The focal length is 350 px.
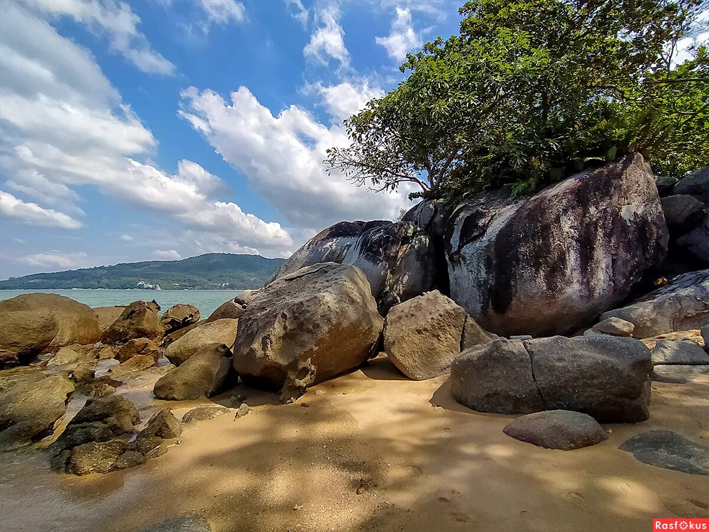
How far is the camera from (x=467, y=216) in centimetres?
855

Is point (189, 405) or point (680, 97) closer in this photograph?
point (189, 405)

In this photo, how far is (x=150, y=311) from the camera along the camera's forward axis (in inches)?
500

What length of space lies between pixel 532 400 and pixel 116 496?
399 cm

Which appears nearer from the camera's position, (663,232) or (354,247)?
(663,232)

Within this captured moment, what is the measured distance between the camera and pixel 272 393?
17.5 feet

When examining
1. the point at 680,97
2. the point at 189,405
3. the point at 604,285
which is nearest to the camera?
the point at 189,405

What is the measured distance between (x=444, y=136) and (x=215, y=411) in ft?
27.7

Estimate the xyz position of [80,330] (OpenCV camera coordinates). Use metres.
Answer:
(-9.29, 2.17, 11.77)

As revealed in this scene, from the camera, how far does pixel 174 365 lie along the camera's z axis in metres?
8.22

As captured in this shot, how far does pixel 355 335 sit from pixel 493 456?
2.92 meters

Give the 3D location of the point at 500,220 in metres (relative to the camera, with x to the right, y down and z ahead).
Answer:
(3.21, -0.99, 7.62)

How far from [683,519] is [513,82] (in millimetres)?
8856

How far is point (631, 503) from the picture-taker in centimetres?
224

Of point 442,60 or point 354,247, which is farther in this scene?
point 354,247

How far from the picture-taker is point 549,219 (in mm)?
6949

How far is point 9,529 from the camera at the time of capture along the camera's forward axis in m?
2.55

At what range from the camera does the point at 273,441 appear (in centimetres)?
369

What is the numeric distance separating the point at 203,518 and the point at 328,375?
10.6ft

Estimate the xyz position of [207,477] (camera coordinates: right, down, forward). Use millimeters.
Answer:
(-1291, 1857, 3053)

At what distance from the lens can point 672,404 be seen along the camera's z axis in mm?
3697

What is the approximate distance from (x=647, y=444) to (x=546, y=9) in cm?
1044

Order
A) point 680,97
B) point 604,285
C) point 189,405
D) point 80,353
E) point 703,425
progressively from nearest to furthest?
point 703,425
point 189,405
point 604,285
point 680,97
point 80,353
